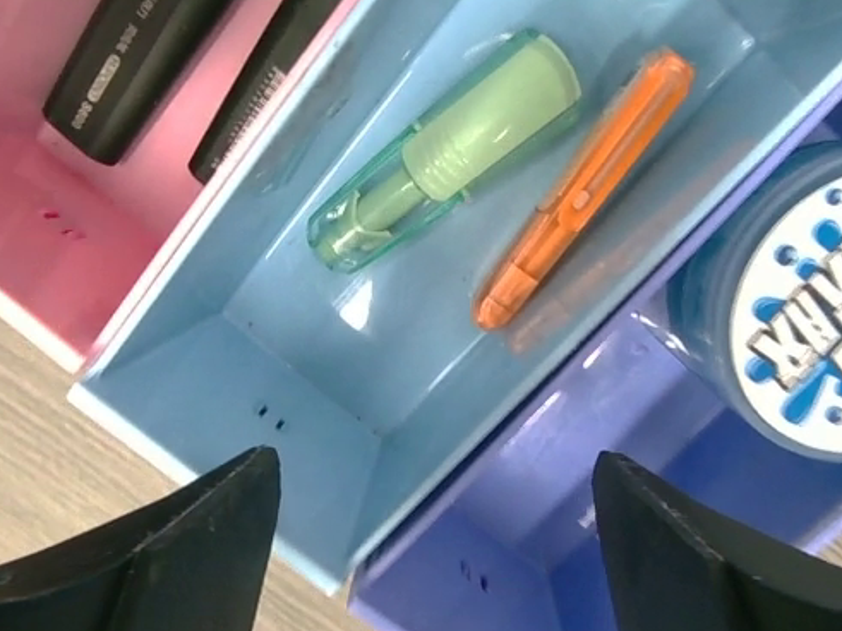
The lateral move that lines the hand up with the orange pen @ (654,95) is 0.053 m right.
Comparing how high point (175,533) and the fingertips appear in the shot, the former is lower.
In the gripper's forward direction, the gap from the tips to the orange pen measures 0.075 m.
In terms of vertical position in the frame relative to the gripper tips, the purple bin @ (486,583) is further down.
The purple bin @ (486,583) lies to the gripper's right.
